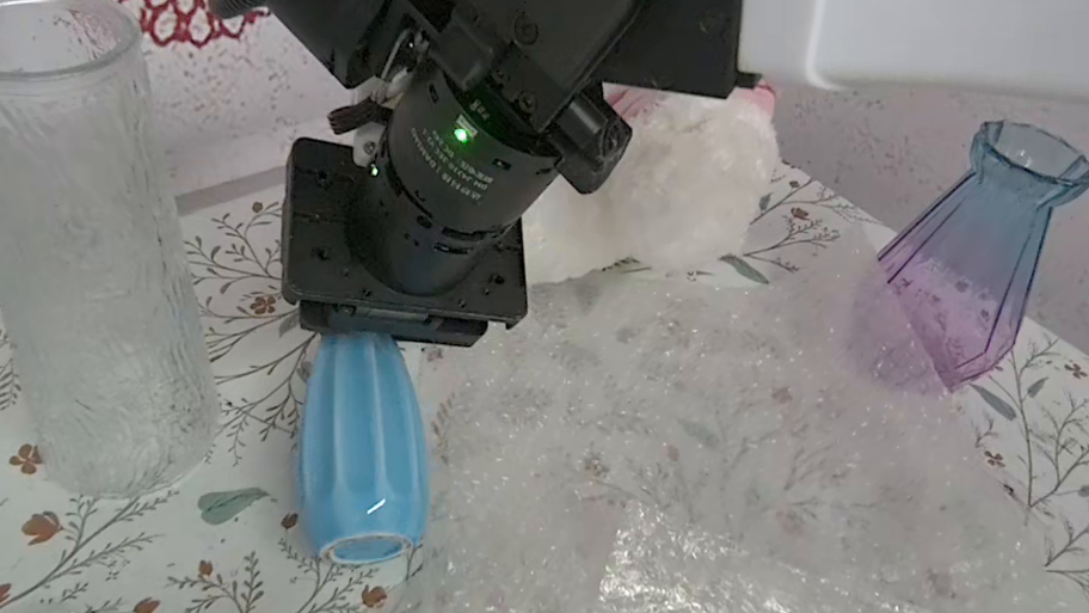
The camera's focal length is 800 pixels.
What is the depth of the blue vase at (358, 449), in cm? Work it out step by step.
Physical size ≈ 5.3 cm
Edges: (299, 449), (425, 449)
Apparent size = 425 - 299 = 126 px
Distance = focal length * physical size / apparent size = 800 * 5.3 / 126 = 33.7 cm
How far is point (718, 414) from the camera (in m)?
0.462
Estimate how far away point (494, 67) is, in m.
0.200
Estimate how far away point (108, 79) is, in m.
0.267
